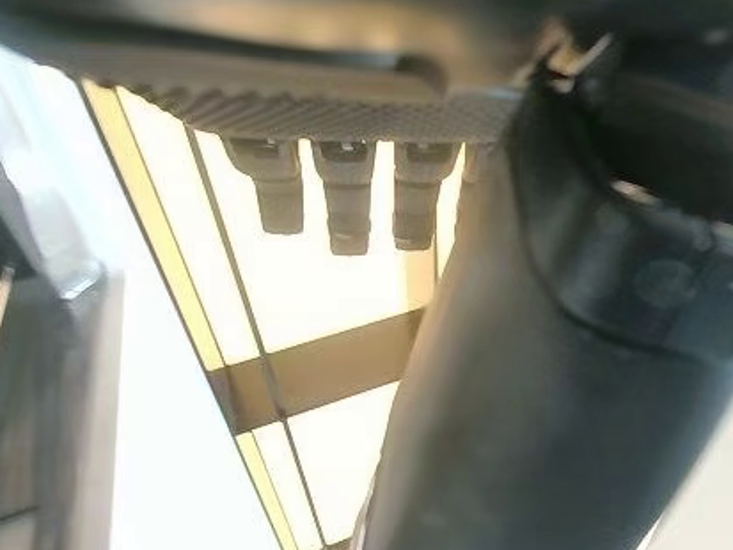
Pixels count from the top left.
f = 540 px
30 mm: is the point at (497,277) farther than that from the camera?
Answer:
Yes
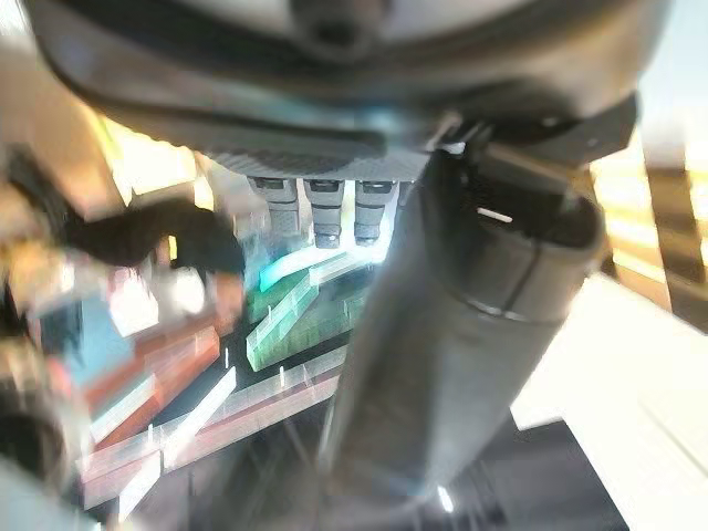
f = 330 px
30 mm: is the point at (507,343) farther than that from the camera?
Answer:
Yes
